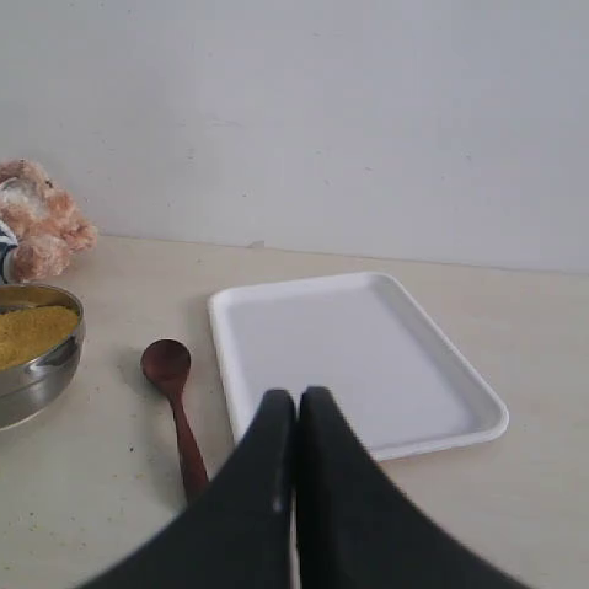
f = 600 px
**Question:** Relative to my gripper, is the spoon near (175,405) on the left or the right?
**Answer:** Left.

**Question:** how far away is the tray near (339,358) from the camera in this shot
In mm, please. No need to be exact. Don't use digits.
**Answer:** Five hundred twenty-six millimetres.

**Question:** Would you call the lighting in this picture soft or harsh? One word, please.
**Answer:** Soft

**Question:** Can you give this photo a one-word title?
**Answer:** Tabletop

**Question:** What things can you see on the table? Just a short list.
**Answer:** White tray, dark wooden spoon, metal bowl with yellow contents, fluffy pinkish item

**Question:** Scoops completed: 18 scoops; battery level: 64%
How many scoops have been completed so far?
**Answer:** 18 scoops

